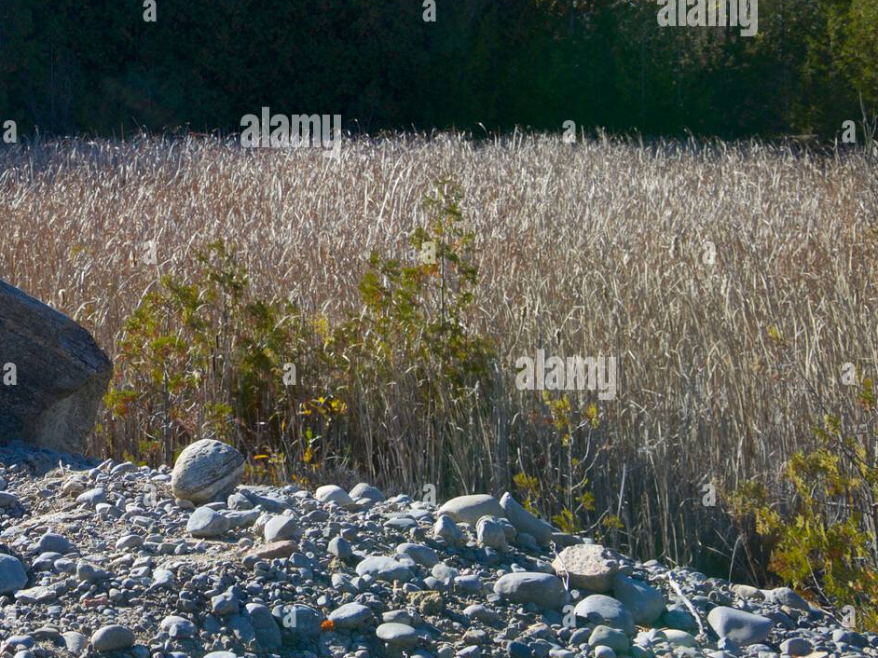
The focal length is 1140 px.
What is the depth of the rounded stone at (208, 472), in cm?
300.2
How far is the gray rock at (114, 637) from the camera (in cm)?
223.6
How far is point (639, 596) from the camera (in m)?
2.58
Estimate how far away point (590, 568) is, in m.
2.65
